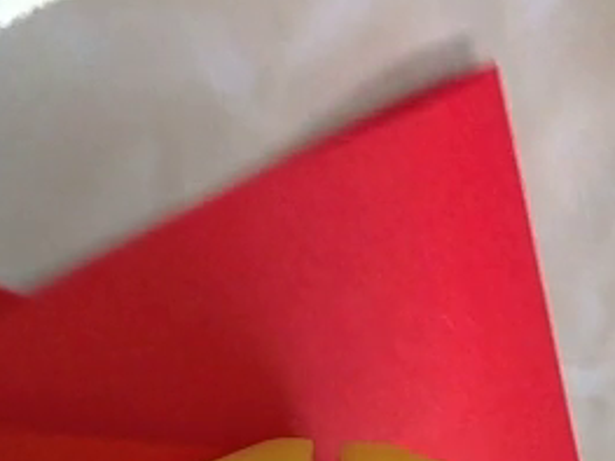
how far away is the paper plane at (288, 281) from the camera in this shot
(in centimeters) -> Approximately 9.4 centimeters.
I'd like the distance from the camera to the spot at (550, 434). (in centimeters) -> The camera is 12.6 centimeters from the spot at (550, 434).
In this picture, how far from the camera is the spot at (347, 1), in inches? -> It's roughly 3.7 inches from the lens.
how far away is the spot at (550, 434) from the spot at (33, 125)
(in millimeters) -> 83 millimeters or so.
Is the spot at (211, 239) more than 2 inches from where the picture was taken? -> Yes.
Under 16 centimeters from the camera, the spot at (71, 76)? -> Yes.
